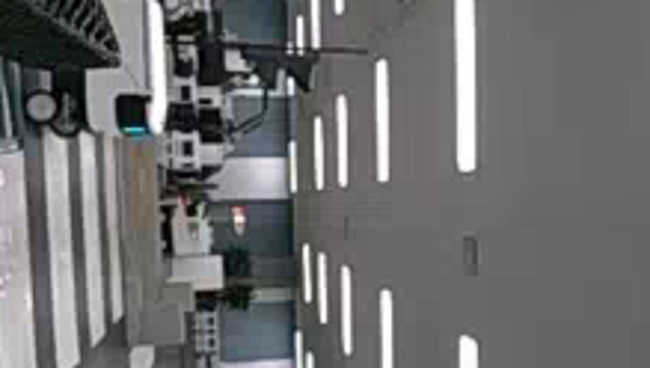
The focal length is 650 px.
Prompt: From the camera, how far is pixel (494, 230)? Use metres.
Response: Around 4.01 metres.

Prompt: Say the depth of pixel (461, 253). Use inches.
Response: About 179 inches from the camera.

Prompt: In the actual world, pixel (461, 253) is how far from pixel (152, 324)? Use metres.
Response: About 3.52 metres apart.

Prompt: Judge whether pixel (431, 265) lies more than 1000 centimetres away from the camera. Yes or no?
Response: No

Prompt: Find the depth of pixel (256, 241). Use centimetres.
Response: Approximately 1178 centimetres.

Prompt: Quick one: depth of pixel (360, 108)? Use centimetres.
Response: Depth: 777 centimetres.

